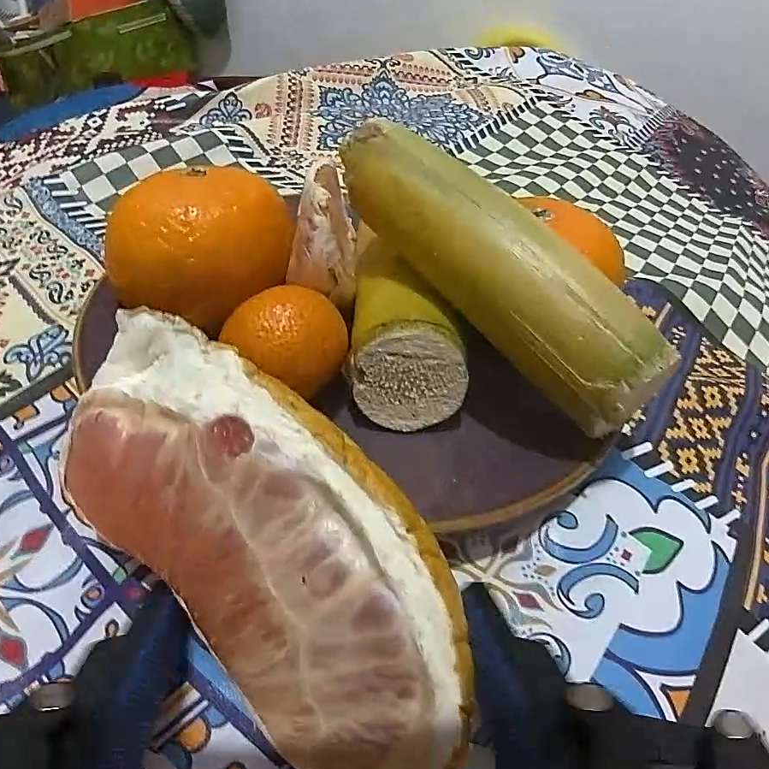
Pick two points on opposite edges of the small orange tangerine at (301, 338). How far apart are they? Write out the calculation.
Physical size ~ 3.3 cm
Edges: (245, 300), (342, 366)
Apparent size = sqrt((342 - 245)**2 + (366 - 300)**2) = 117 px
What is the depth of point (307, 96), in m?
0.328
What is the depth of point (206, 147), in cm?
26.6
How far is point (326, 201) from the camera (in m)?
0.138
